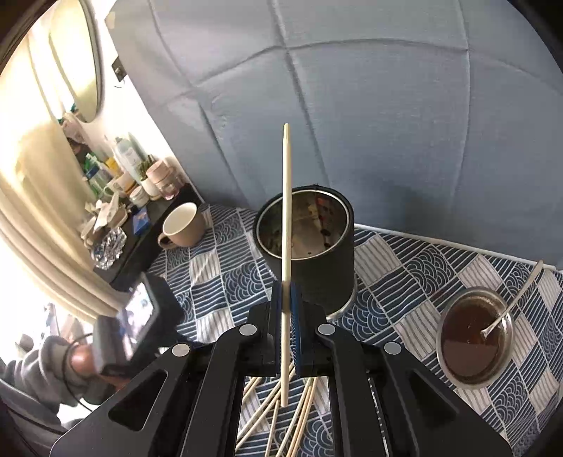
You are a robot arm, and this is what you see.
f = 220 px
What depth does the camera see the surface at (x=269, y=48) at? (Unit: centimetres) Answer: about 18.8 cm
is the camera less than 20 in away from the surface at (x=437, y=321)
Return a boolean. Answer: true
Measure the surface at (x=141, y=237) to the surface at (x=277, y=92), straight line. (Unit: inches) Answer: about 17.9 in
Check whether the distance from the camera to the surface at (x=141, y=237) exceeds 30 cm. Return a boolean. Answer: true
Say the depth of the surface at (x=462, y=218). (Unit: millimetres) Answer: about 234 mm
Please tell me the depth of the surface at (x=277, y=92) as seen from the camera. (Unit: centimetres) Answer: about 23.8 cm
